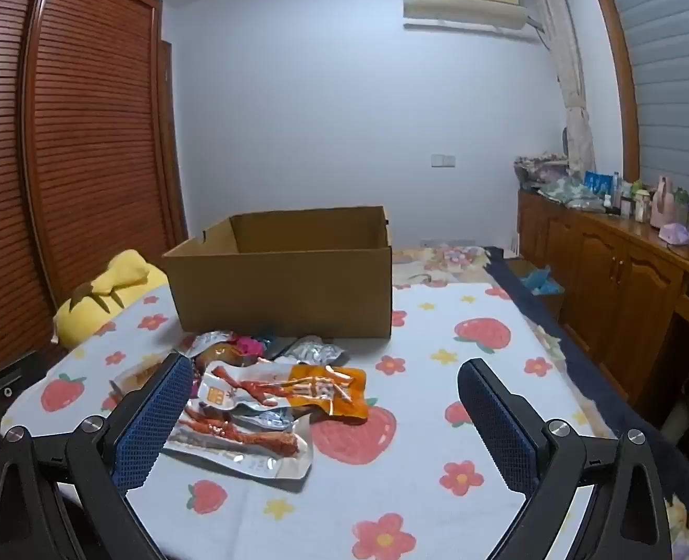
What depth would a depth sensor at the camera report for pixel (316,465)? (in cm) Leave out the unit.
23.8
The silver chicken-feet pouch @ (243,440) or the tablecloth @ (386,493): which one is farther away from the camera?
silver chicken-feet pouch
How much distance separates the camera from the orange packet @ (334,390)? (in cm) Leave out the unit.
30.4
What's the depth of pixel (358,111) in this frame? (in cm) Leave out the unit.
196.0
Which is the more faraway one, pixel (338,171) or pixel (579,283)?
pixel (338,171)
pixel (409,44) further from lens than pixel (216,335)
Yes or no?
Yes.
